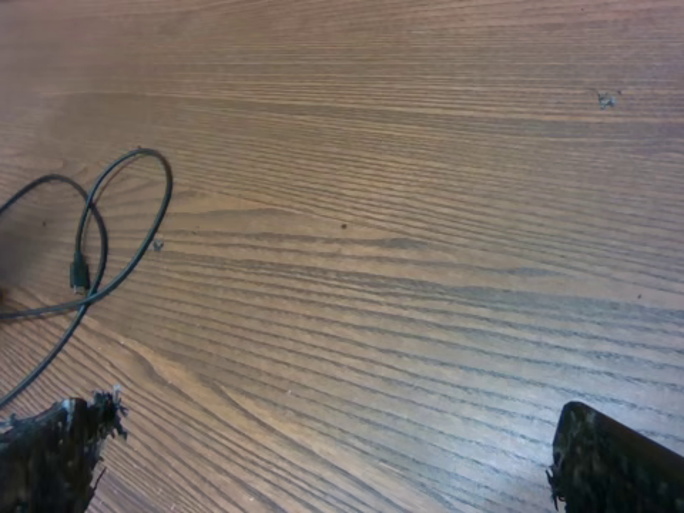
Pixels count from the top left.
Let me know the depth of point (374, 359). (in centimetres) ~24.9 cm
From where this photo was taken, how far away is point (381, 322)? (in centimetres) ~25.8 cm
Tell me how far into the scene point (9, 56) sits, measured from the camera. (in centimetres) ~62.0 cm
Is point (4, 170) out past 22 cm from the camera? yes
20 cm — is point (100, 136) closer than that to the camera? no
